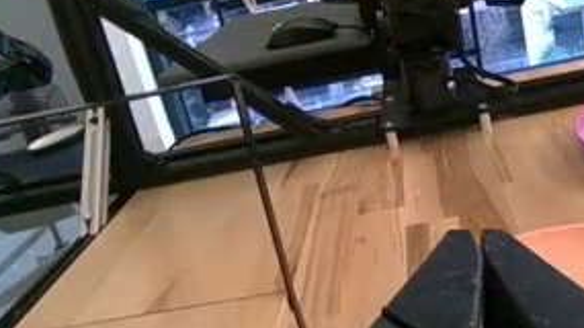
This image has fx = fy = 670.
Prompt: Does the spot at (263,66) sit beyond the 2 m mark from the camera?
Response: No.

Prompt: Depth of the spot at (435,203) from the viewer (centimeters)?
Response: I'd estimate 57.2 cm.

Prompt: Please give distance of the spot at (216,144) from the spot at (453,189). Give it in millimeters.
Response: approx 357 mm

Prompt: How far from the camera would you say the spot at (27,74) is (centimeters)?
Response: That's 101.4 cm.

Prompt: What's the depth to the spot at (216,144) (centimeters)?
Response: Around 85.3 cm.

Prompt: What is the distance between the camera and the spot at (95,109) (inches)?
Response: About 30.7 in from the camera.

